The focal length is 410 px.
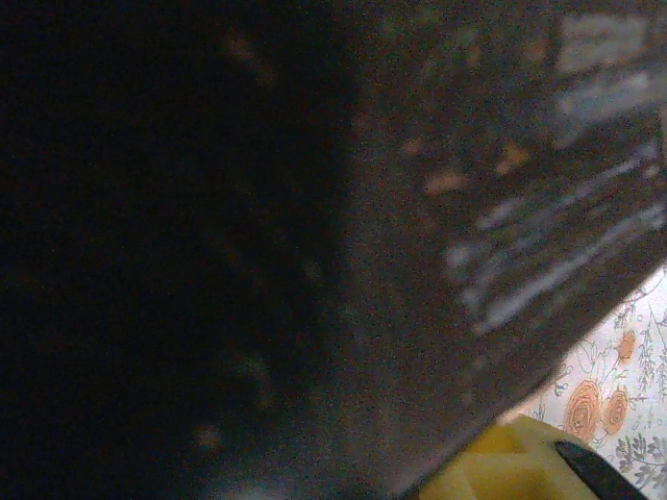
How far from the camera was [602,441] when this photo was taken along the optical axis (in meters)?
0.229

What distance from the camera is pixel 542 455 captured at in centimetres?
6.0

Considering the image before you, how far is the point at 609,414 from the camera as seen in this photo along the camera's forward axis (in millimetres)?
230

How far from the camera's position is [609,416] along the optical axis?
231 millimetres

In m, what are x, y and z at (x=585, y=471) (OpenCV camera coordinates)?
(0.035, 0.031, 0.056)

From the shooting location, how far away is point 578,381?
0.677ft

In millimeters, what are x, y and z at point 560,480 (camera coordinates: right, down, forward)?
(30, 31, 54)

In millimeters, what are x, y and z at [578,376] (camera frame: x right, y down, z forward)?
(124, 65, 206)

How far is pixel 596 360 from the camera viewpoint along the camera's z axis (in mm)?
215

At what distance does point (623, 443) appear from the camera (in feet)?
0.805

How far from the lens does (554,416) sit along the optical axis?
196mm

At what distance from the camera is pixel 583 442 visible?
0.215m
